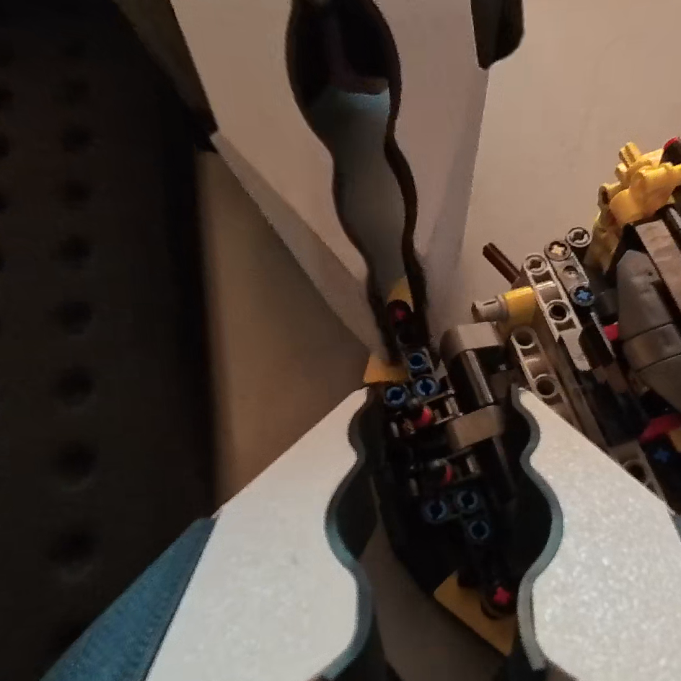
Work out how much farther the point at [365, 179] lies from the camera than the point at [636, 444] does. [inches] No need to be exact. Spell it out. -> four inches
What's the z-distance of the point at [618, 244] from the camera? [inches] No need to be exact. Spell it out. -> six inches
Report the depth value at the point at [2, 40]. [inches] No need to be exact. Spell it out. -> ten inches
